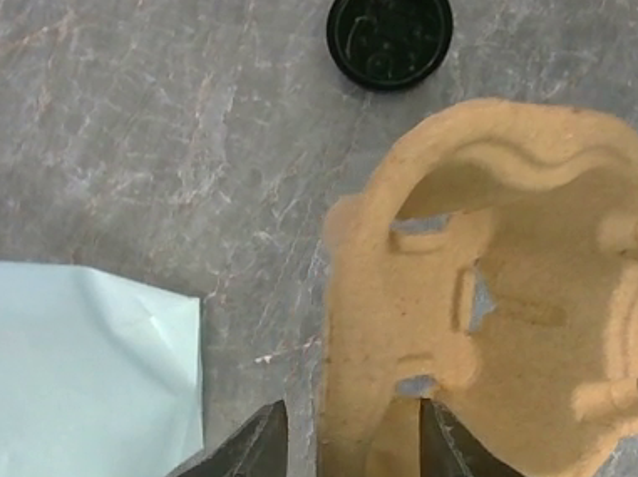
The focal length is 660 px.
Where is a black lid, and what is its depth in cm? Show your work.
Location: (391, 17)
Edges: (327, 28), (451, 28)
Span in pixels = 451 - 327 = 124 px
Actual span ≈ 8.8 cm
Distance from the camera = focal length × actual span / span in pixels = 660 × 8.8 / 124 = 46.8 cm
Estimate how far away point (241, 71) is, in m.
0.496
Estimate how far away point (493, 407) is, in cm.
19.6
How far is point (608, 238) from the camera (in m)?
0.175
